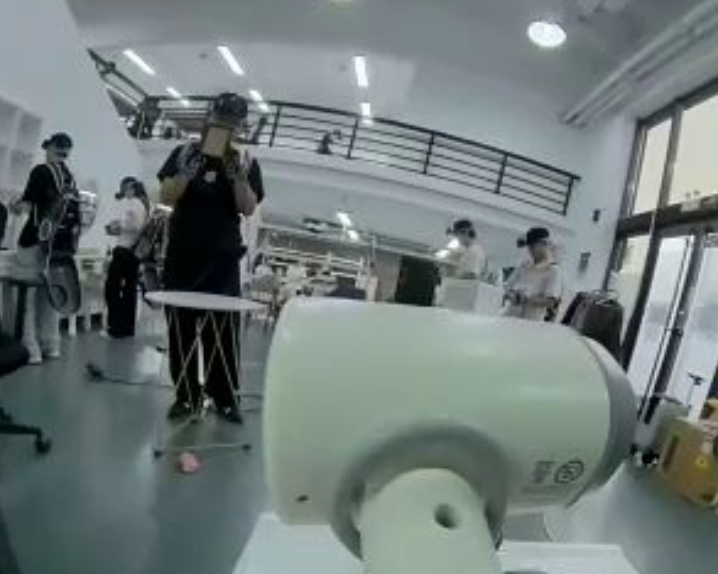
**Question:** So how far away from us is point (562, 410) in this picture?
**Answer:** 0.3 ft

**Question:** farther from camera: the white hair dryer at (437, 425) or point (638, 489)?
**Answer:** point (638, 489)

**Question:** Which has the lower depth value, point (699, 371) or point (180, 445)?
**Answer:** point (180, 445)

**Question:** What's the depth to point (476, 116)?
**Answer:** 19.9 ft

